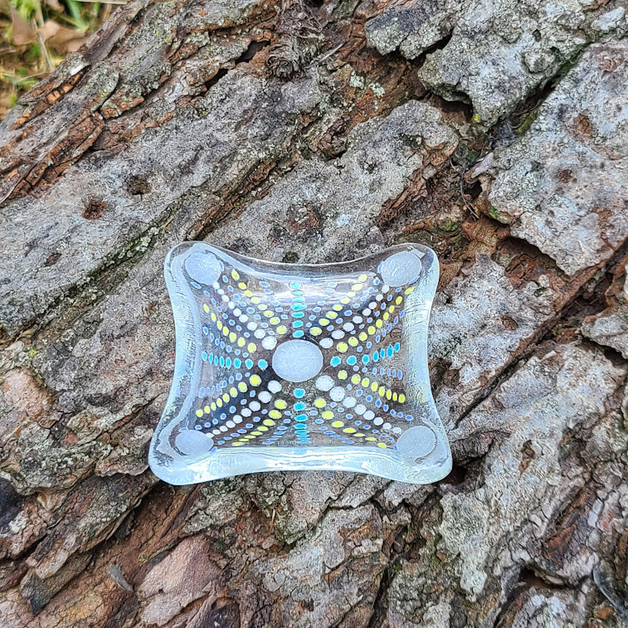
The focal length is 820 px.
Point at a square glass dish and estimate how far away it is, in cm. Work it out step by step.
Pixel: (301, 367)
Opposite edges: (174, 369), (425, 367)
Size in the image = √((425 − 174)² + (369 − 367)²) = 251 px
Physical size ≈ 8.7 cm
Distance = focal length × physical size ÷ size in the image = 820 × 8.7 ÷ 251 = 28.4 cm
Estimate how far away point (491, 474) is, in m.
0.262
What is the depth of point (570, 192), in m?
0.279
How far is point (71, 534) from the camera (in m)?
0.259
